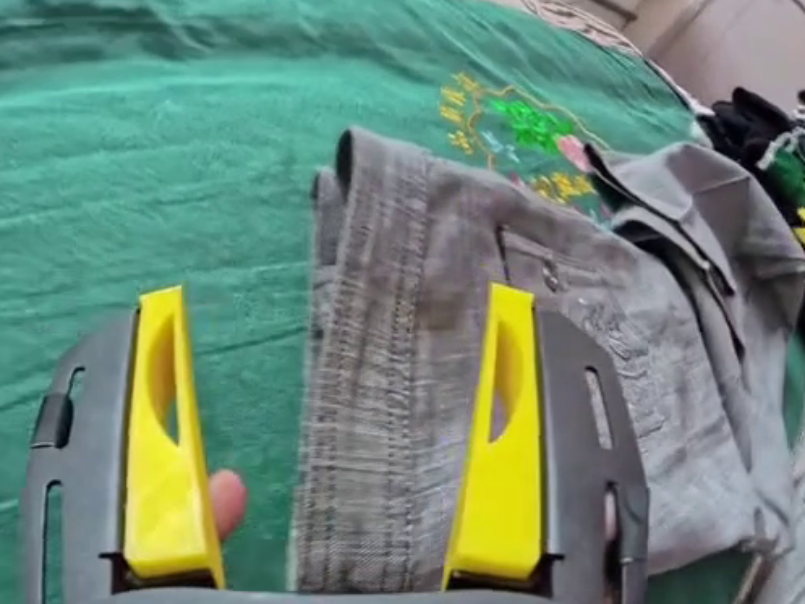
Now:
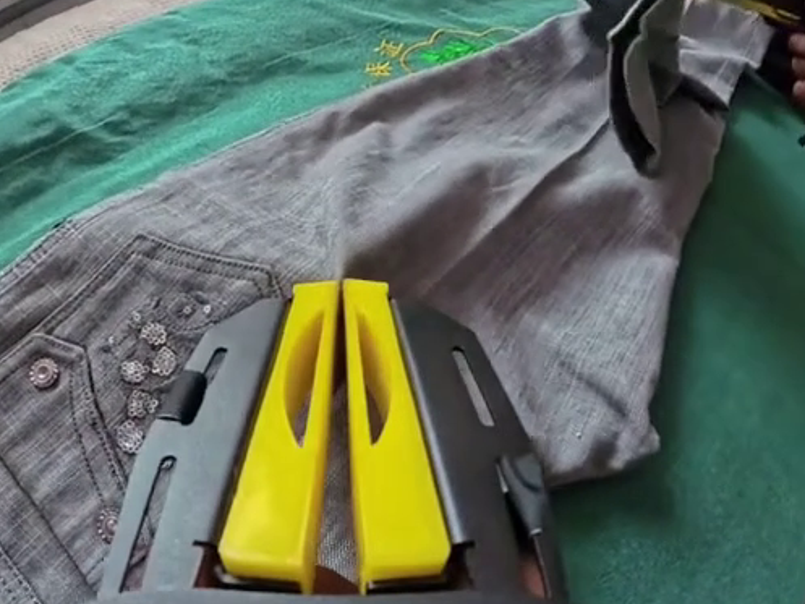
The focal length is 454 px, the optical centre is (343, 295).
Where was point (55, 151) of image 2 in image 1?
[128, 27]
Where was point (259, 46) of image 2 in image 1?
[356, 25]
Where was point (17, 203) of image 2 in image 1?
[67, 58]
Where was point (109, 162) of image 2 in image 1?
[177, 62]
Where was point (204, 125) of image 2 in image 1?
[284, 71]
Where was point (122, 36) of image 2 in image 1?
out of view
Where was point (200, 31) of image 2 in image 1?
out of view
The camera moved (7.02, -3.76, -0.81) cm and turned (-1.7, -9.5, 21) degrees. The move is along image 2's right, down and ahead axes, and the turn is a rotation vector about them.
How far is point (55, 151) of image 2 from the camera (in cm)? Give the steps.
In image 1: (128, 27)
Lens distortion: too large to triangulate
Estimated depth ≈ 39.3 cm
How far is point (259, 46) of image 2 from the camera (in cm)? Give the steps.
In image 1: (356, 25)
Lens distortion: too large to triangulate
Estimated depth ≈ 47.7 cm
